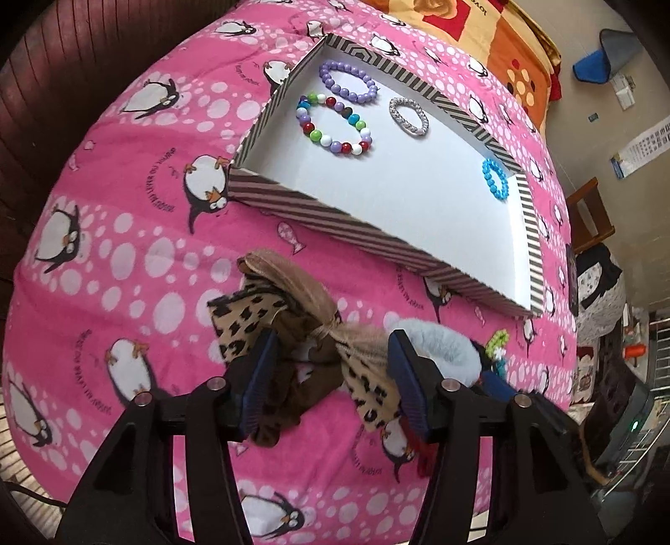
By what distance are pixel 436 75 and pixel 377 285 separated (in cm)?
37.7

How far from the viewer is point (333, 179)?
0.185 meters

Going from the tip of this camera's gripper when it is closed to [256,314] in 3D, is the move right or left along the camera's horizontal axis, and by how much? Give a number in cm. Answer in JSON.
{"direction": "left", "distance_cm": 4.1}

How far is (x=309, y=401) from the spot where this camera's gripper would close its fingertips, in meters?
0.038

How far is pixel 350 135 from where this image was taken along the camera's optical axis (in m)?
0.202

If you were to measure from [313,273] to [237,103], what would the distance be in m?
0.153

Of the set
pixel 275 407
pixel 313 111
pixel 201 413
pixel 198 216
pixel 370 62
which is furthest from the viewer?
pixel 370 62

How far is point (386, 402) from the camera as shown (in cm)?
12.6

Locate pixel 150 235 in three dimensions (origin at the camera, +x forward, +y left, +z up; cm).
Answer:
(12.7, 11.0, 2.4)

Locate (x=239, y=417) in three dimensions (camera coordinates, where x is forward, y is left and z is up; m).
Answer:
(0.066, 0.028, -0.043)

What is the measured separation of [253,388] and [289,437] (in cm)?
8.5

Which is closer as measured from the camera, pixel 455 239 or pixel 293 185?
pixel 293 185

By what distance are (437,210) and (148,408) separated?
0.252 m

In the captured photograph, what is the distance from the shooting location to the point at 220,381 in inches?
2.97

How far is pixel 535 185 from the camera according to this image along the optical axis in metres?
0.373

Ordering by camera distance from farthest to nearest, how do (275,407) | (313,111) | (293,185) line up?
(313,111)
(293,185)
(275,407)

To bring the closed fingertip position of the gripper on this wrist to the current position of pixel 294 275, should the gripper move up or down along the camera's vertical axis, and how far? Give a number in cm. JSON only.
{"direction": "up", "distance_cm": 3.4}

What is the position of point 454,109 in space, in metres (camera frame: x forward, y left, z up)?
(0.246, -0.153, 0.204)

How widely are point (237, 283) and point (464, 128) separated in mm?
326

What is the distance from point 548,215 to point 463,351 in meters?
0.450

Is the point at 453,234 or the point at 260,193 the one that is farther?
the point at 453,234

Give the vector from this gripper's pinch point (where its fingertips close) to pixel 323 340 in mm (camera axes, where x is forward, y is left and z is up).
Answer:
(2, 4, 0)

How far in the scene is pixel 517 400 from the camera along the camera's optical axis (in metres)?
0.063

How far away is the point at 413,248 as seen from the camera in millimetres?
155

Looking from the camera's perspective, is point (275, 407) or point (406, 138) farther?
point (406, 138)

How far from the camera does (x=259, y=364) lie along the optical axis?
9.0 cm

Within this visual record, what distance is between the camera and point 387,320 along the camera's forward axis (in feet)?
0.592
